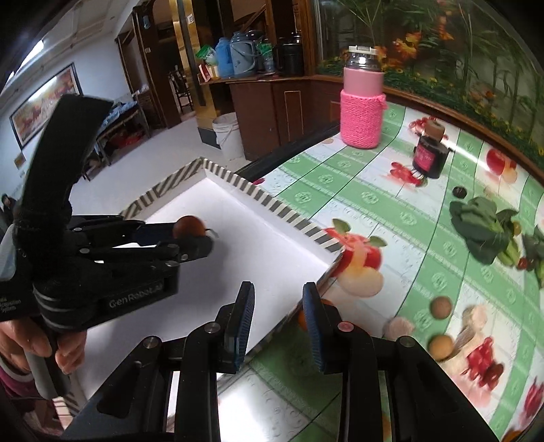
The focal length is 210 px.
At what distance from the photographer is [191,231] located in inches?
6.55

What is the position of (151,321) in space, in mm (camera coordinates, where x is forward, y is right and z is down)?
(166, -125, 85)

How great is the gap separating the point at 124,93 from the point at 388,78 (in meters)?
4.699

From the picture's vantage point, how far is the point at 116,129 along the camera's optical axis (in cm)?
241.4

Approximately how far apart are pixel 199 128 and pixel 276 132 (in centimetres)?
122.7

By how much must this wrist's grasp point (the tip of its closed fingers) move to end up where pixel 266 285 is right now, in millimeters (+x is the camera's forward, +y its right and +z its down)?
(56, -11, 10)

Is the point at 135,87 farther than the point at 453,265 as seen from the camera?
Yes

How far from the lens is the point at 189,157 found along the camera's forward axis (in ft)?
6.414

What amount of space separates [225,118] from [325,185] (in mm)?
1761

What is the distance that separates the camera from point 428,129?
0.228 m

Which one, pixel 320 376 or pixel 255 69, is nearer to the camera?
pixel 320 376

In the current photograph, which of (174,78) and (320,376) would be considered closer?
(320,376)

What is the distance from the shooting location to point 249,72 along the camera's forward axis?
1.091m

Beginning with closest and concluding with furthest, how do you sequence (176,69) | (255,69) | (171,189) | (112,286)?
(112,286) → (171,189) → (255,69) → (176,69)

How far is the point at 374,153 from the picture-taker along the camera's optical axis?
0.322 m

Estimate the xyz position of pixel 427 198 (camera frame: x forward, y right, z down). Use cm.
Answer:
(24.3, 21.6, -5.2)

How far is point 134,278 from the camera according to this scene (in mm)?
81

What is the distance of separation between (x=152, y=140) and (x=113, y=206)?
1569 mm

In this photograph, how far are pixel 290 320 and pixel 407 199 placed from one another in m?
0.220

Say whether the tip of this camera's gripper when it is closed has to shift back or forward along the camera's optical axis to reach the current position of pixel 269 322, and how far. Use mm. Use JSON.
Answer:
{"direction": "forward", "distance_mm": 34}

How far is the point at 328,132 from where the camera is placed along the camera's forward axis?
1.210 ft

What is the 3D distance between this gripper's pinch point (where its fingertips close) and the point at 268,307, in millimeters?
51

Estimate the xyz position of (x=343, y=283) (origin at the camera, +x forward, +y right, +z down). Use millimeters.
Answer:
(185, 61, 46)

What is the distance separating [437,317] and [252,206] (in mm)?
228

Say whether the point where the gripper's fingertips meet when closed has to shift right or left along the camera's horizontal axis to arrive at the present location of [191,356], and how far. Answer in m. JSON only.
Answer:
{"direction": "left", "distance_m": 0.031}

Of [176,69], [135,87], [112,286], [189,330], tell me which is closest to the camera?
[112,286]

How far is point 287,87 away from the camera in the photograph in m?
1.061
